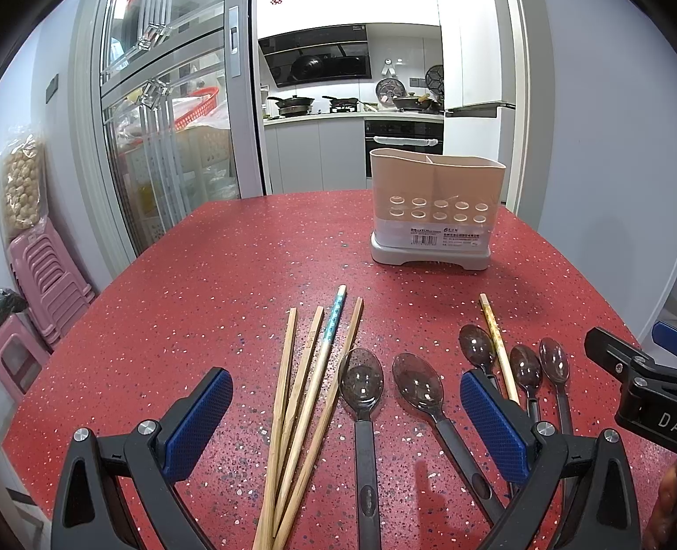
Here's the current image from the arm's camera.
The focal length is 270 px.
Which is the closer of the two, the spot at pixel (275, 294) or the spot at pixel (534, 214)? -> spot at pixel (275, 294)
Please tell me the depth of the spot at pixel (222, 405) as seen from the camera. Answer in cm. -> 9
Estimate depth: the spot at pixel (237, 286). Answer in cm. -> 32
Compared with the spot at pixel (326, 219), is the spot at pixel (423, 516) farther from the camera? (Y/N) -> N
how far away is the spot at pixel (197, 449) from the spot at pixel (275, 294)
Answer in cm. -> 23
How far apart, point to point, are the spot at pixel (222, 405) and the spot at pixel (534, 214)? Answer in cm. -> 68
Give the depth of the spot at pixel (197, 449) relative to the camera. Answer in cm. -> 7
